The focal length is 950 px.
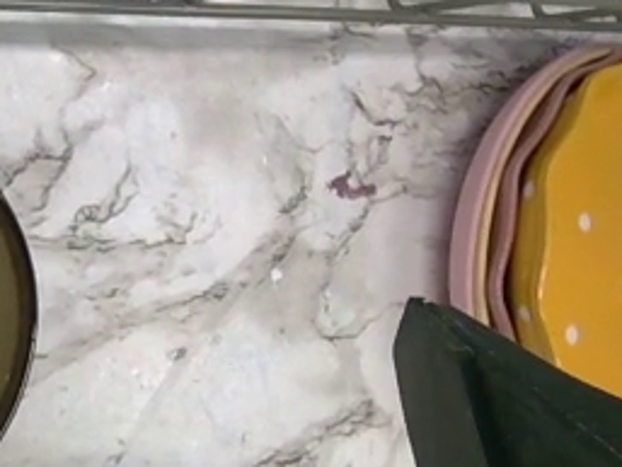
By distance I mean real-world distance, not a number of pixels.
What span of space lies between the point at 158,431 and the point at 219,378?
31mm

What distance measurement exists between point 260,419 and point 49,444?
0.09m

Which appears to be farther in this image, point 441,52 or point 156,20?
point 441,52

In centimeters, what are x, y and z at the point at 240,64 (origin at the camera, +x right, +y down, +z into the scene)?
(-2.7, -6.3, 35.0)

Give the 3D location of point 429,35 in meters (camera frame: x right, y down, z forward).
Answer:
(0.049, -0.085, 0.414)

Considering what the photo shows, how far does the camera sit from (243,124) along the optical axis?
35.3 centimetres

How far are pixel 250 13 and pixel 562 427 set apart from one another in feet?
0.81

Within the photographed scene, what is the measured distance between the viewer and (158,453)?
341 mm

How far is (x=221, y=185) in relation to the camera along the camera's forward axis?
350mm

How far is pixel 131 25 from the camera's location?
1.047ft

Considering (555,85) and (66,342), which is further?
(555,85)

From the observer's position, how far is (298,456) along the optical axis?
38.5 centimetres

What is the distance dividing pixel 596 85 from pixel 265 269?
0.521 ft

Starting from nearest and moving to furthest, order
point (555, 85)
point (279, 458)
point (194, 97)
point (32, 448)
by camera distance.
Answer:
point (32, 448) → point (194, 97) → point (279, 458) → point (555, 85)

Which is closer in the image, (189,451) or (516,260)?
(189,451)

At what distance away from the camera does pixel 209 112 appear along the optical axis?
0.34 m

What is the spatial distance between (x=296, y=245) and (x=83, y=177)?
9.7 centimetres

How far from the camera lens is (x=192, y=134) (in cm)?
33.9

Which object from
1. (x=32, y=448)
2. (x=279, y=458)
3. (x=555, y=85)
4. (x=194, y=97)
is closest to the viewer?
(x=32, y=448)

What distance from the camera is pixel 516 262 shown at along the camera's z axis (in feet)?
1.29

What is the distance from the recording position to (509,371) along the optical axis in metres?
0.11

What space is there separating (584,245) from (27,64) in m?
0.24

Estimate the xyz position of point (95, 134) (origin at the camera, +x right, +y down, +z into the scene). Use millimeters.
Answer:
(-73, -33, 313)
